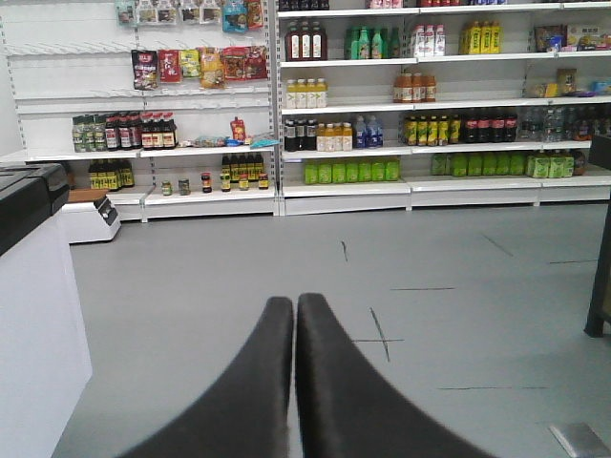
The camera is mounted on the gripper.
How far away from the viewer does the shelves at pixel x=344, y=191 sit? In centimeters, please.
~326.2 centimeters
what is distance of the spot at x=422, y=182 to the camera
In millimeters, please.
~3386 millimeters
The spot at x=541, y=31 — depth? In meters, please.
~3.239 meters
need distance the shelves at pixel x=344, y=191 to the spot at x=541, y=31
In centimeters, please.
~172.4 centimeters
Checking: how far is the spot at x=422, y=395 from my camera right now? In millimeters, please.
~1487 millimeters
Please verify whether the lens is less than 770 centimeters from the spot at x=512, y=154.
yes
